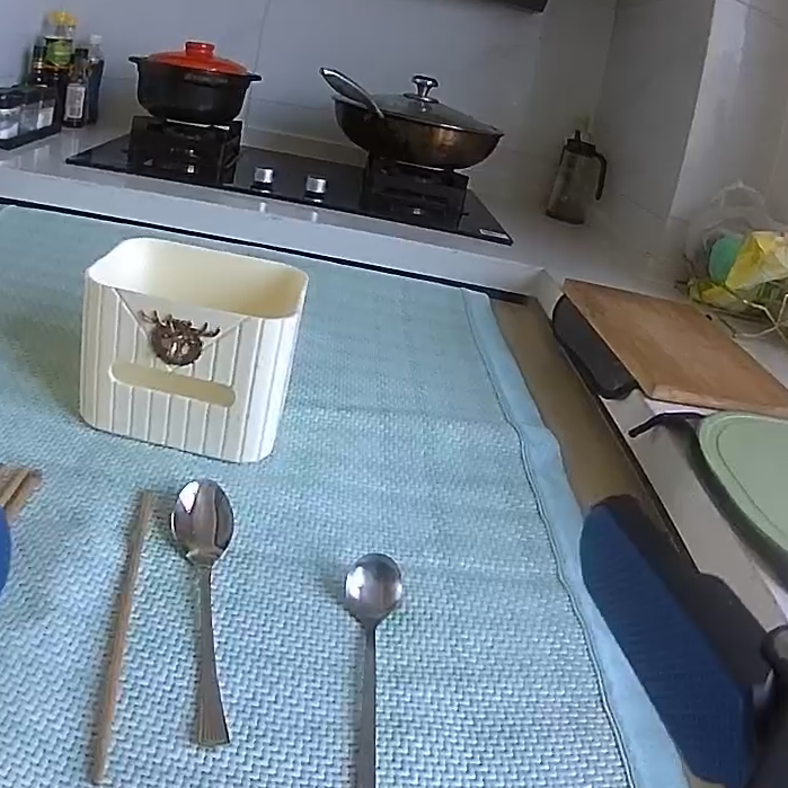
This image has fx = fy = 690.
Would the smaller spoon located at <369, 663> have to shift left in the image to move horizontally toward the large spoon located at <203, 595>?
yes
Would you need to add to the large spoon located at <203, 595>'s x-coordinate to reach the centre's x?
yes
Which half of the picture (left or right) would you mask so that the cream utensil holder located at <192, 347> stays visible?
right
